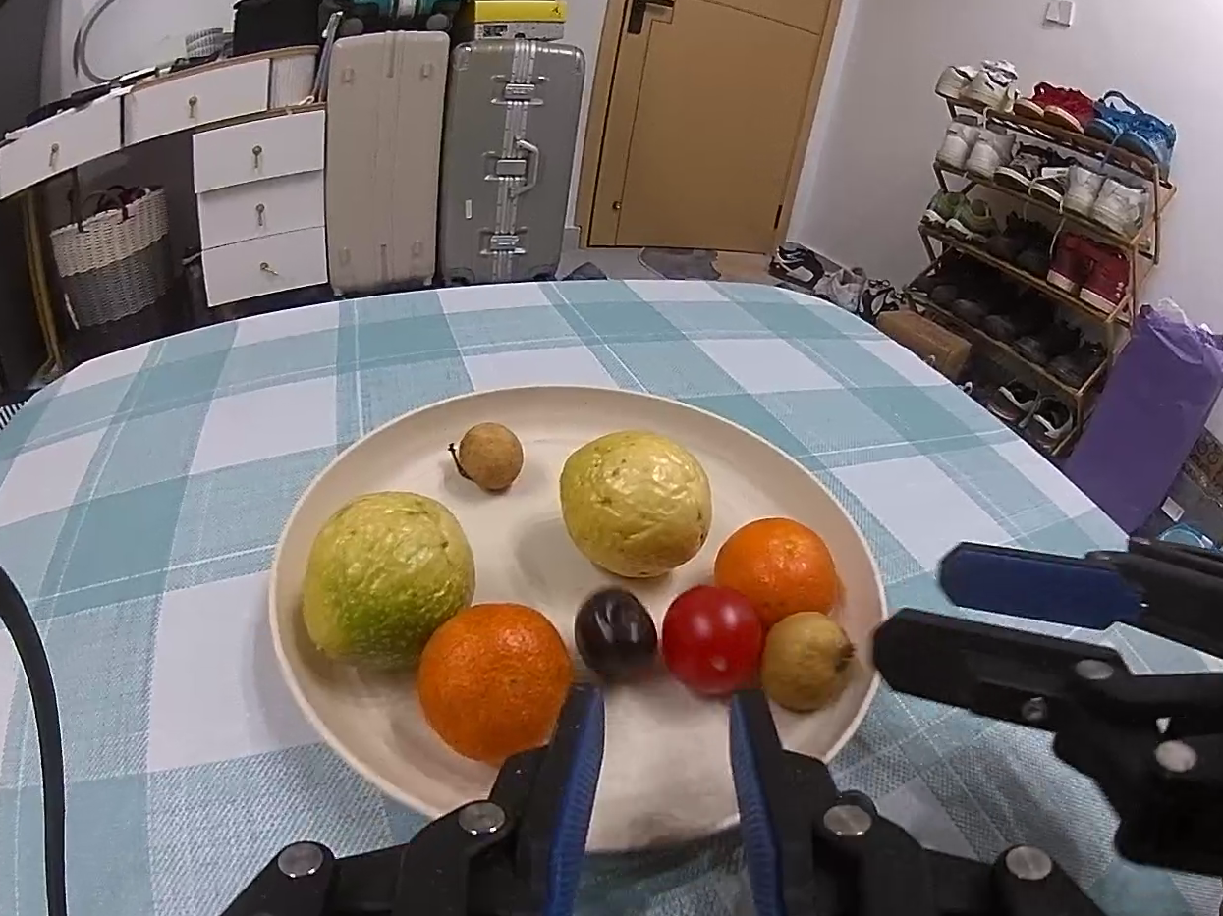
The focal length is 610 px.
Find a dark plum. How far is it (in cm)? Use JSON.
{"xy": [615, 635], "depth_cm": 16.2}
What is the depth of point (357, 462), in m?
0.198
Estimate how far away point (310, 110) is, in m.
0.934
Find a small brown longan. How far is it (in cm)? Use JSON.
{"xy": [488, 458], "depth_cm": 21.7}
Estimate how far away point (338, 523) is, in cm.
14.1
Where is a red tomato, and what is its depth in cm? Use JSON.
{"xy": [713, 637], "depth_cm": 16.5}
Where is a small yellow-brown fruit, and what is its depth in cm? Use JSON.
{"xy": [806, 659], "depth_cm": 16.1}
